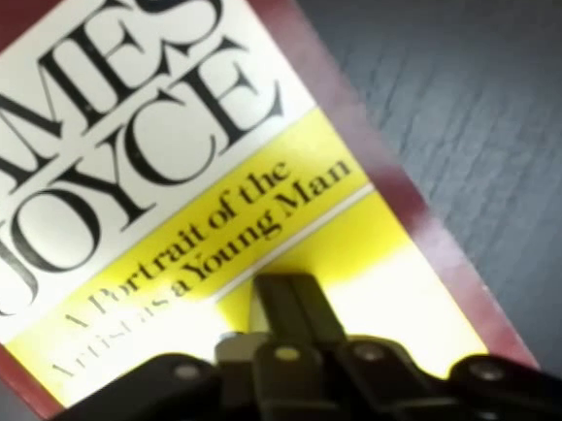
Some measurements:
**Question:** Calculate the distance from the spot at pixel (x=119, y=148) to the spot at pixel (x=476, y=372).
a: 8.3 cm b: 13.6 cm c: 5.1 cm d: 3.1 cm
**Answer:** a

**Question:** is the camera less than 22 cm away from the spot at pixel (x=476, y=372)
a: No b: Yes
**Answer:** b

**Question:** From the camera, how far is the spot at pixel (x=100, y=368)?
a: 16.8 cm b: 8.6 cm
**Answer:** a

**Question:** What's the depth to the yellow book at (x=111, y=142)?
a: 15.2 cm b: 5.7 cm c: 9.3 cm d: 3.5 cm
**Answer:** a

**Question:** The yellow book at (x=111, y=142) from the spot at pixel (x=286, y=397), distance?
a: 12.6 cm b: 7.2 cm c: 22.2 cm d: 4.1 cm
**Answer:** b

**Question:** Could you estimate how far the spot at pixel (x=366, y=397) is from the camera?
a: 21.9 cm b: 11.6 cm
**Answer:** b

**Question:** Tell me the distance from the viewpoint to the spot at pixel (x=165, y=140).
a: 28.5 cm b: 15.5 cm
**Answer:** b

